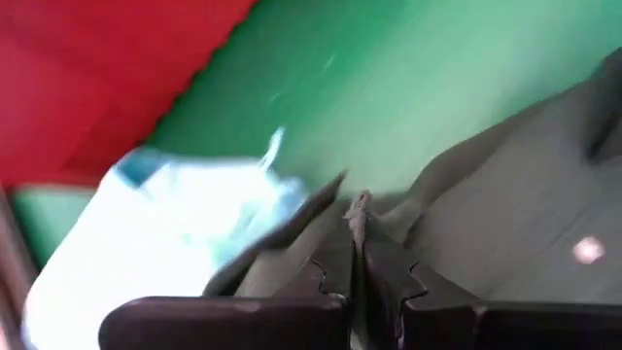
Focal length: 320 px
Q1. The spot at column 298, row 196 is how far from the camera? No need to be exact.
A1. Somewhere near 212 mm.

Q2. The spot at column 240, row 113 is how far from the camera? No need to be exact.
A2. Somewhere near 318 mm.

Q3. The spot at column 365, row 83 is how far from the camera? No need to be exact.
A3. Somewhere near 280 mm.

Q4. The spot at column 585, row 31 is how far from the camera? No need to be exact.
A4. Somewhere near 230 mm.

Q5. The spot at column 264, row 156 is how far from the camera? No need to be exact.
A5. Somewhere near 301 mm.

